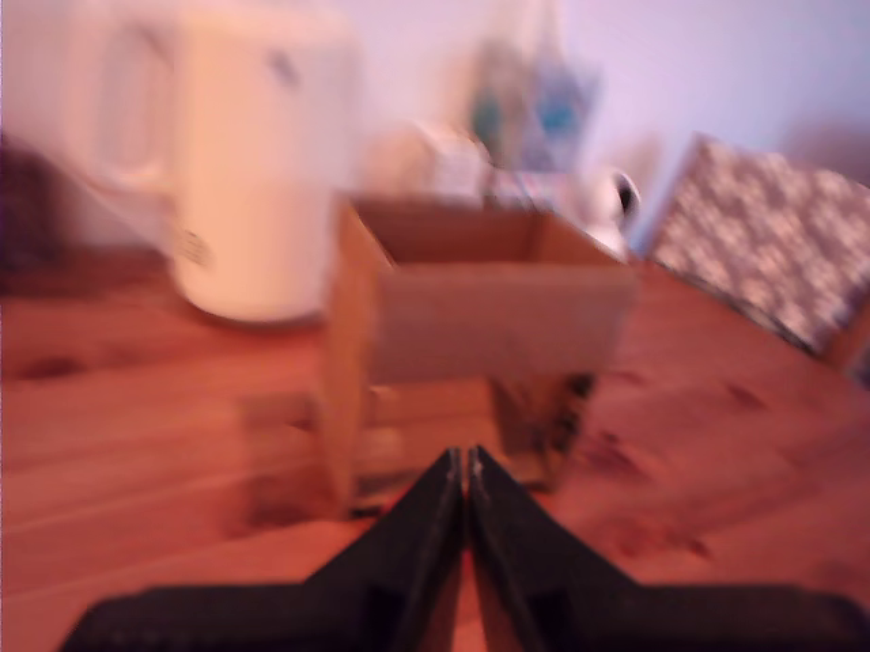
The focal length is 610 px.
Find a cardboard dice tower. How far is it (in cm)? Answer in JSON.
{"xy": [424, 353], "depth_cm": 31.0}
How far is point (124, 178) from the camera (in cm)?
49.8
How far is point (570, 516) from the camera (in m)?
0.404
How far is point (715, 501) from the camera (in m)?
0.441
